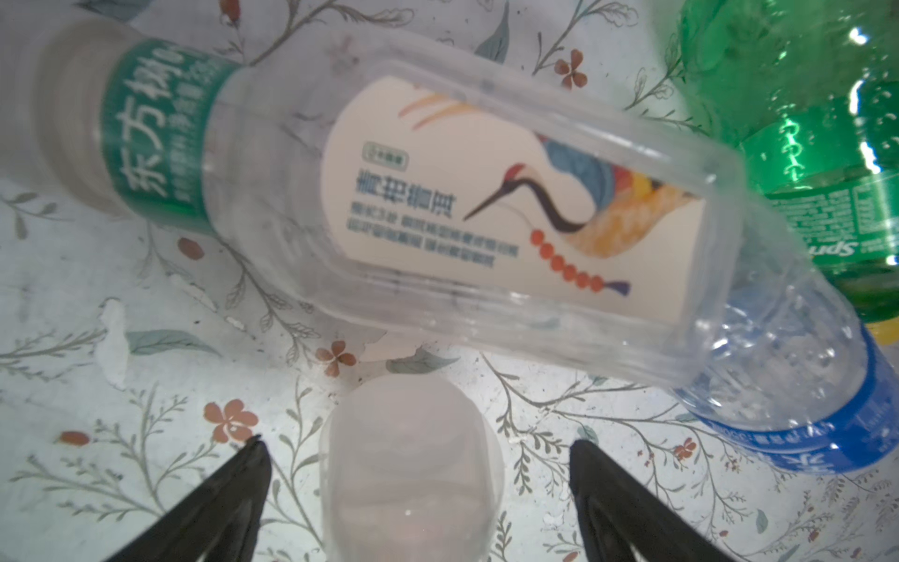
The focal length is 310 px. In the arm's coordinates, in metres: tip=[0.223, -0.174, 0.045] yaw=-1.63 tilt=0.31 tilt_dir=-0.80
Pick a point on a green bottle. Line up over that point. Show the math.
Green bottle: at (791, 67)
Spot straight below the gripper: (398, 380)
Error right in the image ≈ 0.118 m
Error up in the image ≈ 0.108 m
Image right, in the arm's axes = (cos(yaw), sin(yaw)) = (cos(-1.63), sin(-1.63)) = (-0.059, -0.998)
Image up, in the arm's axes = (-sin(yaw), cos(yaw)) = (0.998, -0.059)
Move = error right · image right + error up · image up = 0.118 · (-0.059, -0.998) + 0.108 · (0.998, -0.059) = (0.101, -0.124) m
Goal = tip + move = (0.223, -0.174) + (0.101, -0.124) = (0.324, -0.298) m
Distance to move = √(0.101² + (-0.124)²) = 0.160 m
Lined up before moving (within 0.02 m)? 0.160 ≥ 0.02, so no
